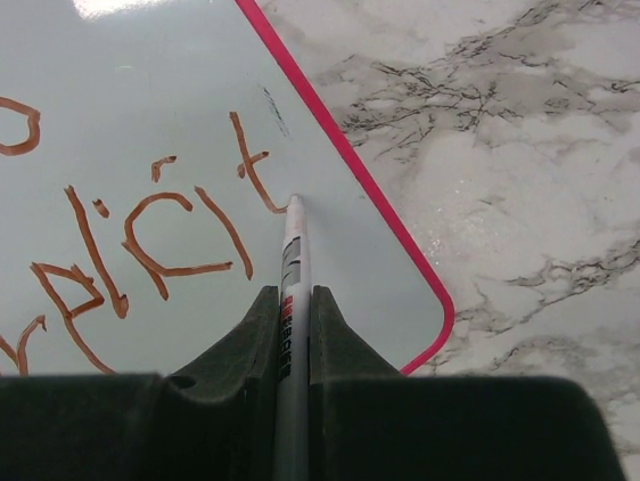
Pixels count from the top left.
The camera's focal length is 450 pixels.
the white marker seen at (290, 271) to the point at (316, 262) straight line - 62 millimetres
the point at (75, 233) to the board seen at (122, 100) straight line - 55 millimetres
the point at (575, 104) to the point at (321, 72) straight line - 159 millimetres
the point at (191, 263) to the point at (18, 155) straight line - 75 millimetres
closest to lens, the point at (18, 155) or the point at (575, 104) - The point at (18, 155)
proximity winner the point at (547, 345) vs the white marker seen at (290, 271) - The white marker seen at (290, 271)
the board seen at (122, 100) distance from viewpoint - 164 millimetres
